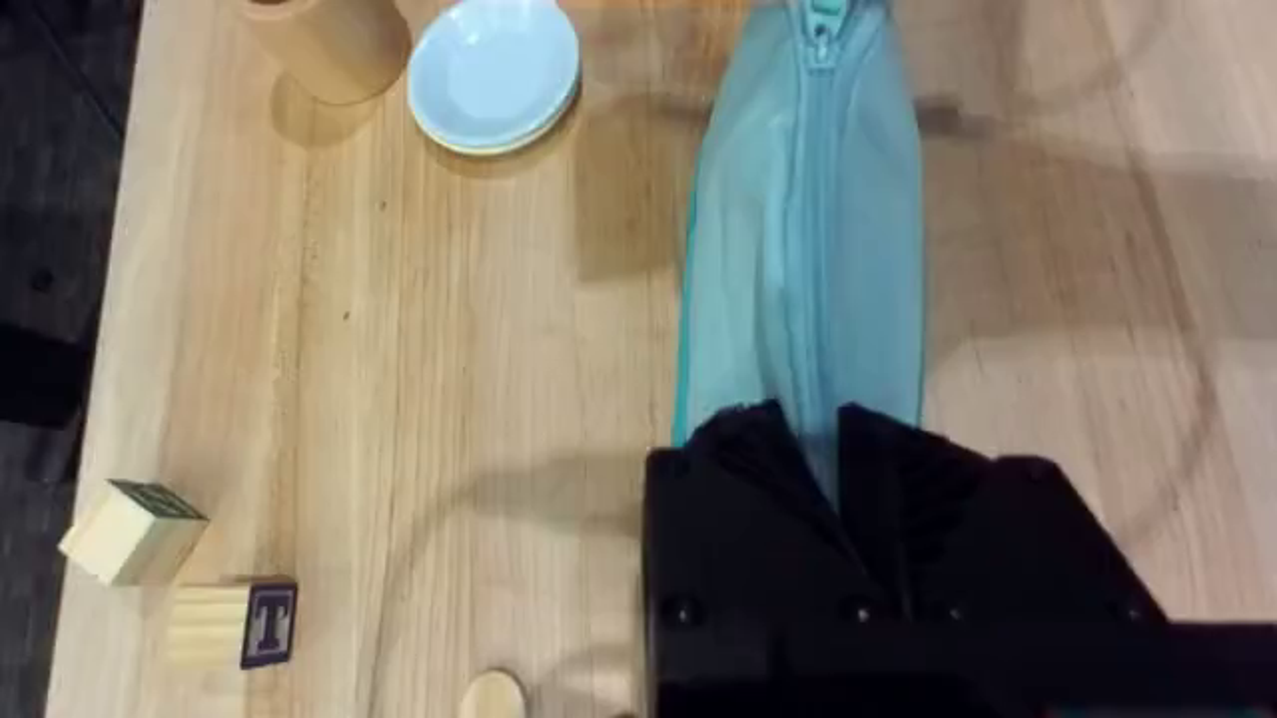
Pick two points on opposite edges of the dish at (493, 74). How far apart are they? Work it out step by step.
Physical span: about 7.9 cm
Edges: (408, 78), (579, 78)
Span in pixels = 579 - 408 = 171 px
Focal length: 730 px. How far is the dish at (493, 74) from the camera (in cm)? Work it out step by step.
Depth = focal length * physical span / span in pixels = 730 * 7.9 / 171 = 33.7 cm
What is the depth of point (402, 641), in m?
0.275
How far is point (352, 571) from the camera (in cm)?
28.5
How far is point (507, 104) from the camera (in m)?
0.320
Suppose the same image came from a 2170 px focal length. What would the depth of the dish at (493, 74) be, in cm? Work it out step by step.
Depth = focal length * physical span / span in pixels = 2170 * 7.9 / 171 = 100.3 cm
